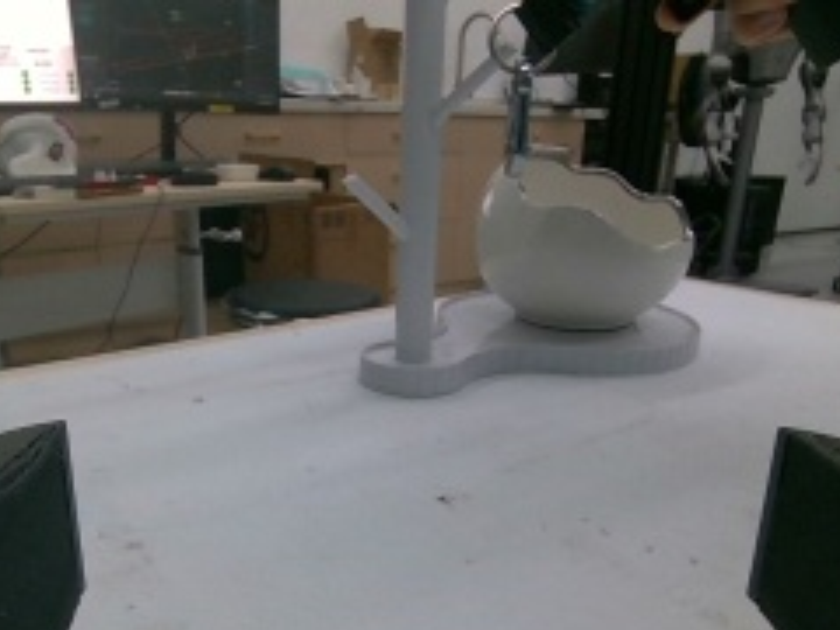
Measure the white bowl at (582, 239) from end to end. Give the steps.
True span ≈ 12.3 cm
Edges: (481, 232), (688, 266)
Apparent span = sqrt((688 - 481)^2 + (266 - 232)^2) = 210 px
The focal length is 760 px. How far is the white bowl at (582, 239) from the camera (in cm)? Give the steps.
Depth = focal length * true span / apparent span = 760 * 12.3 / 210 = 44.5 cm
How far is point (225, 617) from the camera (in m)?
0.225
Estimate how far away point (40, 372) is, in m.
0.439
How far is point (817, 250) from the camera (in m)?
3.419
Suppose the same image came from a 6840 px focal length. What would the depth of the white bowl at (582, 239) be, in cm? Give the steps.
Depth = focal length * true span / apparent span = 6840 * 12.3 / 210 = 400.6 cm
